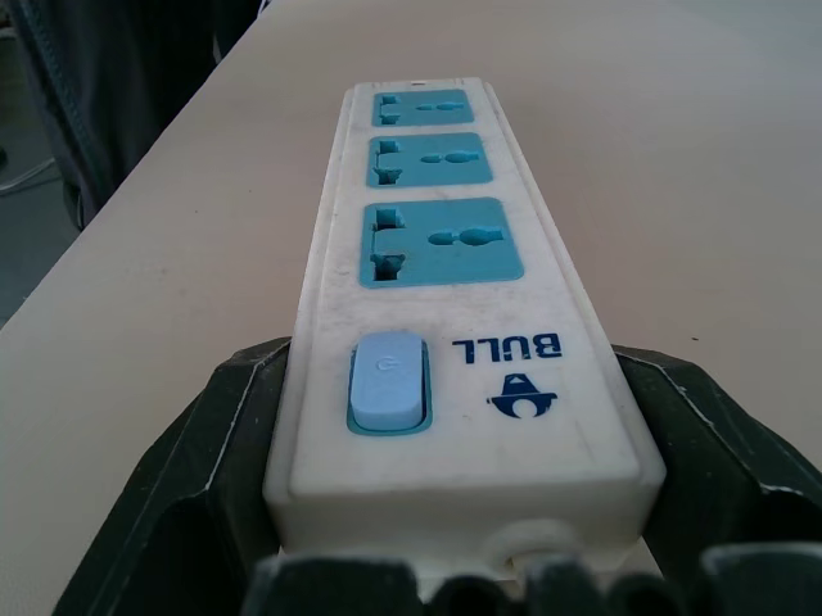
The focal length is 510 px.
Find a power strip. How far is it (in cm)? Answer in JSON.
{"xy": [443, 257], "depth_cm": 10.4}
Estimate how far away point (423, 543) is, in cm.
7.4
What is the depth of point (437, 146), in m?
0.146
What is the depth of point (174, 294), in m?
0.164
